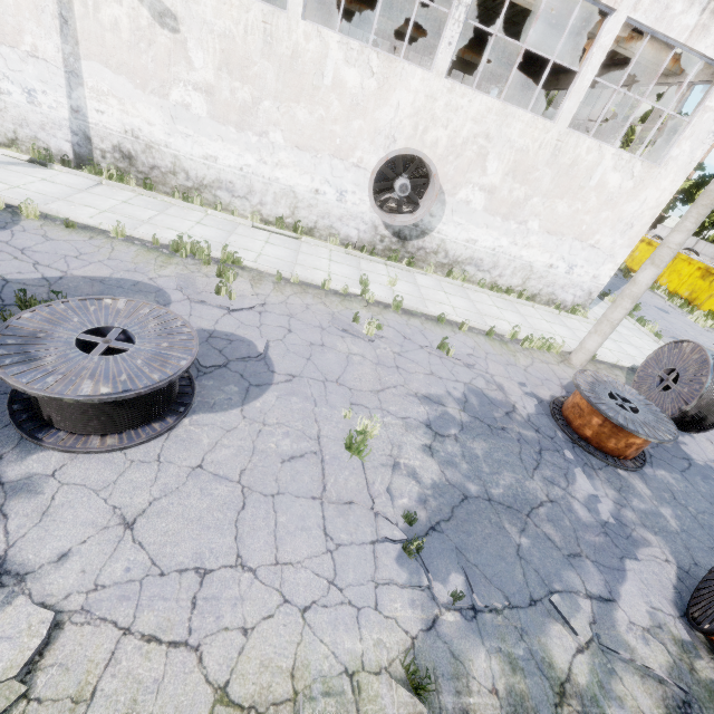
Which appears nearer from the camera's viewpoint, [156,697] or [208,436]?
[156,697]

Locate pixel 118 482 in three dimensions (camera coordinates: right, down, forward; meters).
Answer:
(-2.65, 1.40, 3.98)

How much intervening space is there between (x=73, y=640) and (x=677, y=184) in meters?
17.8

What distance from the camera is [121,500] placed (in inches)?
151

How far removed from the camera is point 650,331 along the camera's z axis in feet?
51.7

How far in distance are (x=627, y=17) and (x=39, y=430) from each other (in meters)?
15.7

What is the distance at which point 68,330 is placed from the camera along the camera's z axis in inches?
172

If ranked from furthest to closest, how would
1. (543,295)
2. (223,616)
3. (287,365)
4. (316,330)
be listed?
(543,295) → (316,330) → (287,365) → (223,616)

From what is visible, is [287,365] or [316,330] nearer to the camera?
[287,365]

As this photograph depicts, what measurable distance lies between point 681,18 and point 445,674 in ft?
51.1

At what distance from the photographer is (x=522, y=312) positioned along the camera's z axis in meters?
12.8

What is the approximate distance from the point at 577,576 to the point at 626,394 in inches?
184

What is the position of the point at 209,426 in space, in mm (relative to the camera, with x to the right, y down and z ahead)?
(-2040, 962, 4926)

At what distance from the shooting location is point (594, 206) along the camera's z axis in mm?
12242

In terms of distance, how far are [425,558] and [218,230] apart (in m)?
10.0

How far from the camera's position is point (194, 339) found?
4902mm

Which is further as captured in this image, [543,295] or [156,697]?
[543,295]

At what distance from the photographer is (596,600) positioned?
457 cm

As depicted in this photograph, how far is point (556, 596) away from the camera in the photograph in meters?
4.37

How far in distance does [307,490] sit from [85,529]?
2.31 meters

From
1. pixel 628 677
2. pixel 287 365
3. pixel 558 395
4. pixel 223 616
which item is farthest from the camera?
pixel 558 395

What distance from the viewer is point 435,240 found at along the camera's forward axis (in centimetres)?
1273

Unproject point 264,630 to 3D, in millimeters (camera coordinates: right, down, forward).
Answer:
(-854, 2541, 3312)
